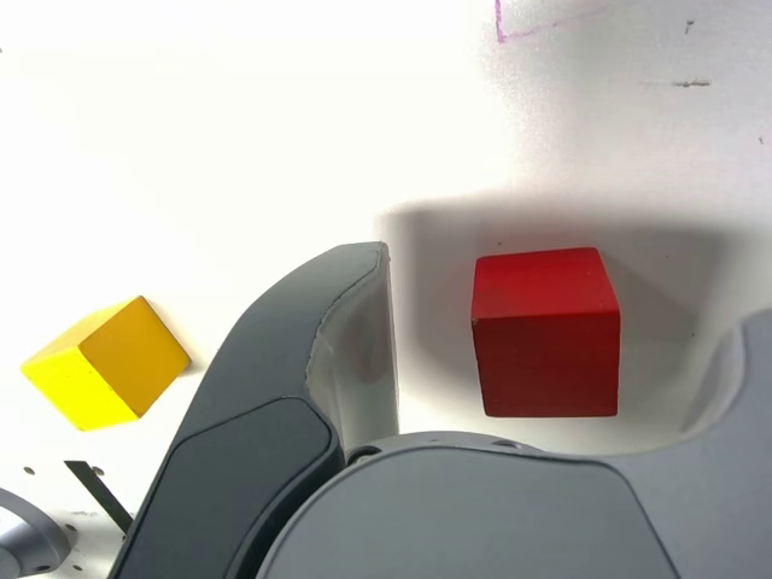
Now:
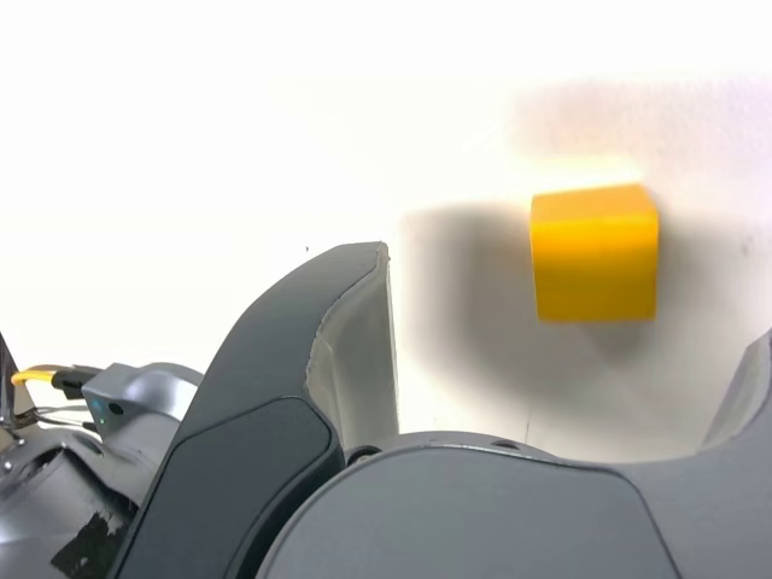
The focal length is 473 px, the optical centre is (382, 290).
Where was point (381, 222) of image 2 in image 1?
[16, 351]
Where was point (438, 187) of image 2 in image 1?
[30, 320]
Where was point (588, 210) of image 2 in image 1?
[68, 340]
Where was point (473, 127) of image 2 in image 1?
[18, 273]
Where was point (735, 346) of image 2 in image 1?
hidden
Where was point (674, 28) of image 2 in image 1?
[81, 182]
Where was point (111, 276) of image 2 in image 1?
out of view
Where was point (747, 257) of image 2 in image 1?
hidden
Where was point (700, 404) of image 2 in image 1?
hidden
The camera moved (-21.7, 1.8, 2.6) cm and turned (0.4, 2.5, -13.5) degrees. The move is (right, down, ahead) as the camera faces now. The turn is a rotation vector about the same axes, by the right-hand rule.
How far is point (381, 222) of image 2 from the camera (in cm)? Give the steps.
Match in image 1: (16, 351)
Lens distortion: small
With the camera's turn undone = (16, 351) rotated by (-0.4, -2.5, 13.5) degrees = (-23, 264)
Parallax in x = -23 - 381 = -404 px
Pixels from centre = -23 - 382 = -405 px
Depth = (focal length * move right - pixels from centre * move ahead) / parallax = (473 * (-21.7) - (-405) * 2.6) / (-404) = (-10264.1 - (-1053)) / (-404) = -9211.1 / (-404) = 22.8 cm
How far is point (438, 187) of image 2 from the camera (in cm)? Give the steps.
Match in image 1: (30, 320)
Lens distortion: small
With the camera's turn undone = (30, 320) rotated by (-0.4, -2.5, 13.5) degrees = (0, 236)
Parallax in x = 0 - 438 = -438 px
Pixels from centre = 0 - 382 = -382 px
Depth = (focal length * move right - pixels from centre * move ahead) / parallax = (473 * (-21.7) - (-382) * 2.6) / (-438) = (-10264.1 - (-993.2)) / (-438) = -9270.9 / (-438) = 21.2 cm
